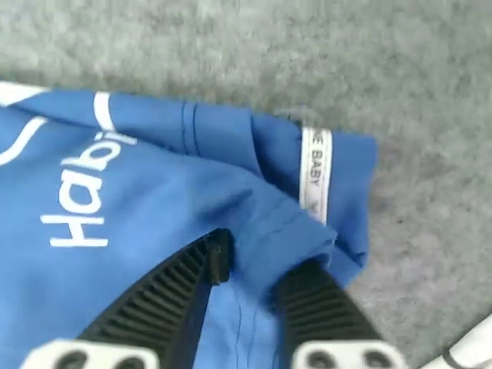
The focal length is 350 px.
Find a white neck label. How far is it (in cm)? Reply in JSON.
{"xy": [315, 173], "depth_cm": 12.7}
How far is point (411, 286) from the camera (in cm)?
16.6
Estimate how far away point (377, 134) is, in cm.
13.8
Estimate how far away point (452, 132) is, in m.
0.14
